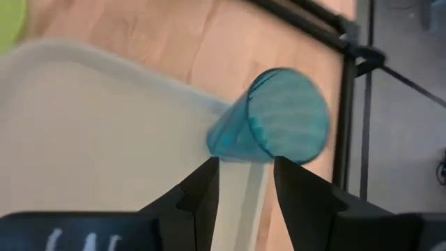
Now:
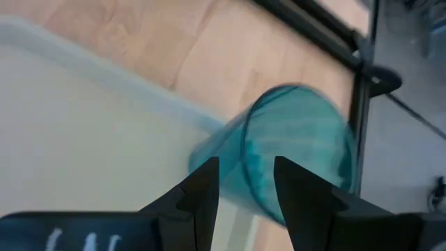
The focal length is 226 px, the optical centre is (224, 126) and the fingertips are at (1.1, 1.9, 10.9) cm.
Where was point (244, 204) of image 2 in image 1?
[257, 157]
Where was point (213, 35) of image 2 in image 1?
[216, 35]
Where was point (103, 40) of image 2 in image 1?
[130, 48]
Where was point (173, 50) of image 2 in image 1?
[185, 50]
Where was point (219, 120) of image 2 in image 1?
[227, 104]
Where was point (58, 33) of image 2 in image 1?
[97, 47]
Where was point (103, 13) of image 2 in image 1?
[127, 26]
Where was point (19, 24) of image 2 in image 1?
[73, 43]
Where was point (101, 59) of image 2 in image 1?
[130, 63]
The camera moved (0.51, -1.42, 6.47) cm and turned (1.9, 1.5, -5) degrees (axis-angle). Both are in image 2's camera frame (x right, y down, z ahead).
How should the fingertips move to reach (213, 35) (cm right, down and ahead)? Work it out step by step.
Same point in image 1: (216, 35)
Lens distortion: small
Corrected for the turn = (216, 35) rotated by (-1.9, -1.5, 5) degrees = (218, 43)
Disparity in y = 43 - 35 = 8 px, too small to triangulate
Depth by eye ≈ 31.4 cm
Right of the camera = (x - centre x) · depth / focal length = (213 - 224) · 31.4 / 226 = -1.5 cm
Down from the camera = (y - centre y) · depth / focal length = (35 - 126) · 31.4 / 226 = -12.6 cm
From the fingertips = (right, down, depth) - fingertips = (-1.5, -12.6, 31.4) - (1.1, 1.9, 10.9) = (-2.6, -14.5, 20.5) cm
Would closing now pinch that exact spot? no
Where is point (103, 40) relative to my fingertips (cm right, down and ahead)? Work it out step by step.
Same point in image 1: (130, 48)
Lens distortion: small
Corrected for the turn = (130, 48) rotated by (-1.9, -1.5, 5) degrees = (131, 47)
Disparity in x = 131 - 103 = 28 px
Pixels from centre = 131 - 224 = -93 px
Depth = (focal length · move right - pixels from centre · move ahead) / disparity = (226 · 0.51 - (-93) · 6.47) / 28 = (115.26 - (-601.71)) / 28 = 716.97 / 28 = 25.6 cm
Right of the camera = (x - centre x) · depth / focal length = (103 - 224) · 25.6 / 226 = -13.7 cm
Down from the camera = (y - centre y) · depth / focal length = (40 - 126) · 25.6 / 226 = -9.7 cm
From the fingertips = (right, down, depth) - fingertips = (-13.7, -9.7, 25.6) - (1.1, 1.9, 10.9) = (-14.8, -11.6, 14.7) cm
Would closing now pinch that exact spot? no
